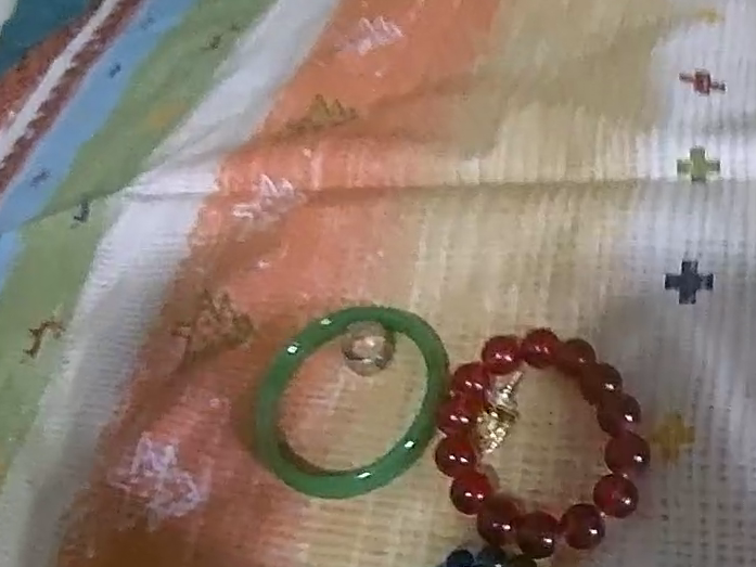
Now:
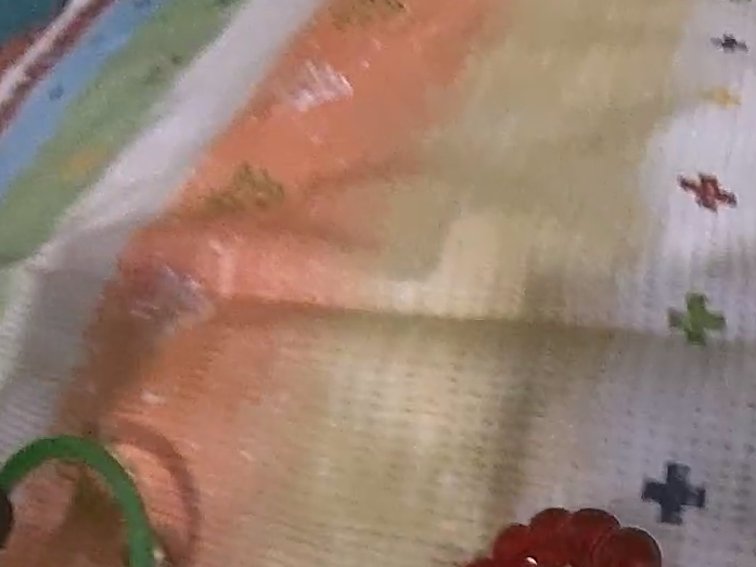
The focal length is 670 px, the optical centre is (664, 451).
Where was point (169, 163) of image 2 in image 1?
[248, 103]
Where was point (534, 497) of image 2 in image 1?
[583, 294]
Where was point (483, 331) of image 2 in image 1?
[536, 187]
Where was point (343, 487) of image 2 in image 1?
[431, 303]
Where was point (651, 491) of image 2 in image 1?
[671, 281]
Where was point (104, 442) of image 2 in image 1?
[218, 304]
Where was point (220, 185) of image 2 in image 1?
[298, 114]
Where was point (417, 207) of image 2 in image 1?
[473, 111]
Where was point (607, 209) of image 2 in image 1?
[625, 100]
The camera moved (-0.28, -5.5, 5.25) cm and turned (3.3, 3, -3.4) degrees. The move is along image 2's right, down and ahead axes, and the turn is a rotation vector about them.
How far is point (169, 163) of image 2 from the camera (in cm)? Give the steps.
Match in image 1: (248, 103)
Lens distortion: too large to triangulate
Depth by eye ≈ 22.5 cm
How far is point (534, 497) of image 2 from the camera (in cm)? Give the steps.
Match in image 1: (583, 294)
Lens distortion: small
Without the rotation = (583, 294) rotated by (-3.3, -3, 3.4) degrees = (557, 328)
Disparity in y = 328 - 497 = -169 px
Pixels from centre = 328 - 451 = -123 px
Depth = (focal length × move down - pixels from centre × move ahead) / disparity = (670 × (-5.5) - (-123) × 5.25) / (-169) = (-3685 - (-645.75)) / (-169) = -3039.25 / (-169) = 18.0 cm
